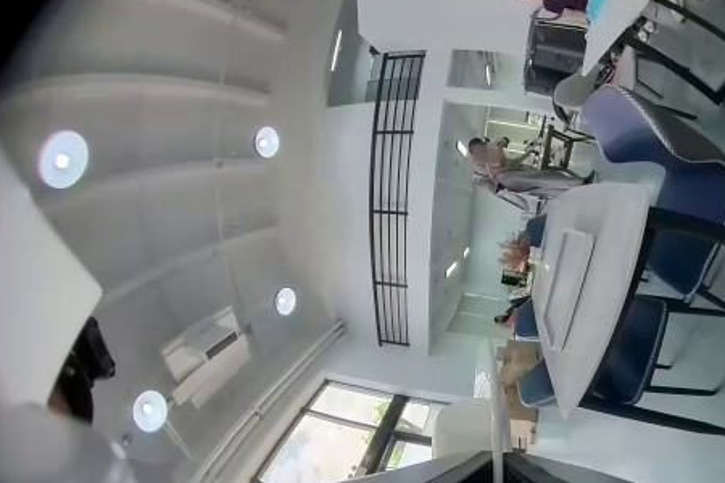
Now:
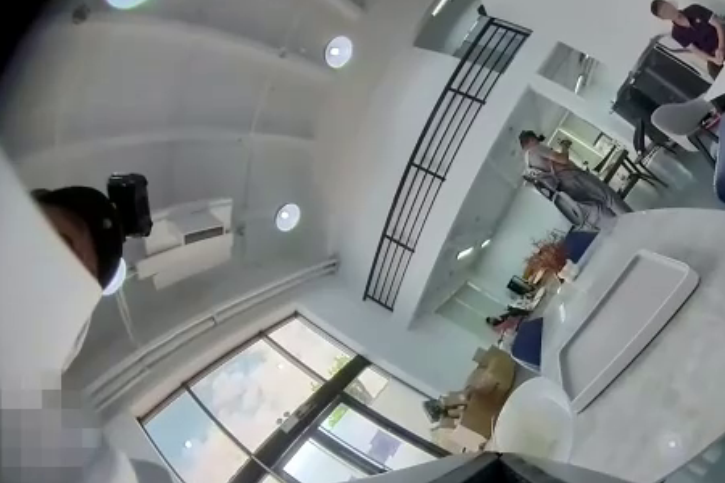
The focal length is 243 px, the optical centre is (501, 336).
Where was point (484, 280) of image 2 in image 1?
[478, 286]
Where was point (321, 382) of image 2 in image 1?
[372, 430]
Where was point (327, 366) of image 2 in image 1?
[371, 416]
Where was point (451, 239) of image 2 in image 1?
[435, 261]
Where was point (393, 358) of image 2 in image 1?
[427, 385]
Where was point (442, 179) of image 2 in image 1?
[405, 214]
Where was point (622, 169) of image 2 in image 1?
[556, 141]
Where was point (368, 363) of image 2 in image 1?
[406, 398]
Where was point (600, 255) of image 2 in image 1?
[551, 234]
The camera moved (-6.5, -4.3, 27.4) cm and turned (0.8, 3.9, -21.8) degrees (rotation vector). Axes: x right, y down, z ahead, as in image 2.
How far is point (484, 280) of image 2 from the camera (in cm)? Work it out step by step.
Match in image 1: (478, 286)
Lens distortion: small
Without the rotation = (478, 286) rotated by (-0.8, -3.9, 21.8) degrees = (481, 281)
Shift in x = 481 − 484 = -3 px, too small to triangulate
Depth by eye ≈ 658.3 cm
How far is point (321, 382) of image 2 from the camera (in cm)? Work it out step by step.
Match in image 1: (372, 430)
Lens distortion: too large to triangulate
Depth by eye ≈ 356.2 cm
